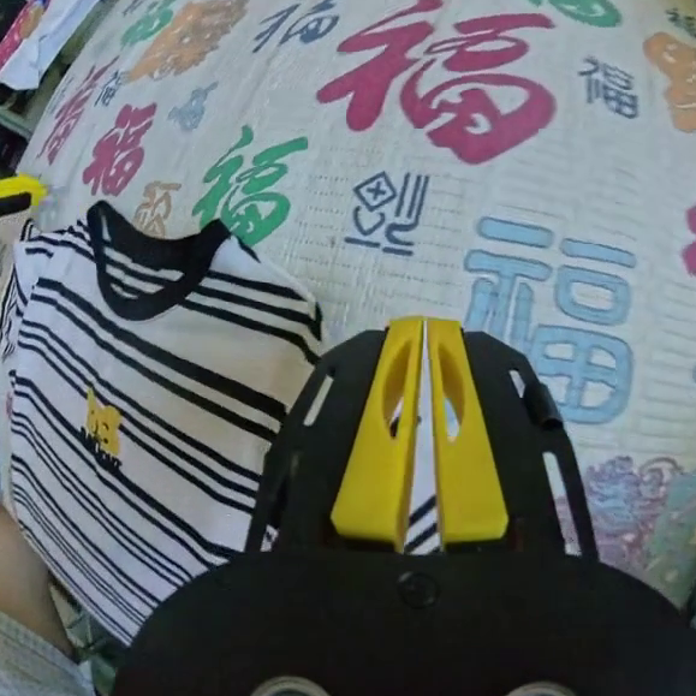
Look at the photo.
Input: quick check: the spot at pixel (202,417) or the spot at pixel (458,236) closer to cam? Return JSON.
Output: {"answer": "spot at pixel (458,236)"}
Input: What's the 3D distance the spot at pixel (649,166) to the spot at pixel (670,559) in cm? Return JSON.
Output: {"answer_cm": 32.4}
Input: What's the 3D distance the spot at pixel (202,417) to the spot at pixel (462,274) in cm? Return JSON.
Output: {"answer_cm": 21.8}
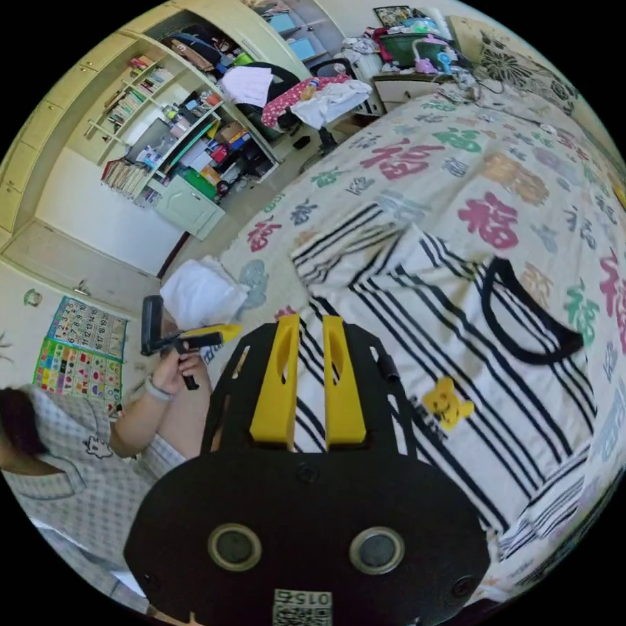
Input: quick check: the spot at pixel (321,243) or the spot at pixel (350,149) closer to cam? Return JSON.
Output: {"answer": "spot at pixel (321,243)"}
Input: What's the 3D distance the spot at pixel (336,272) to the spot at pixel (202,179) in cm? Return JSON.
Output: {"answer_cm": 201.1}
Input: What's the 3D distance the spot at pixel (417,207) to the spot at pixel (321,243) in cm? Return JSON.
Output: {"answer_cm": 19.7}
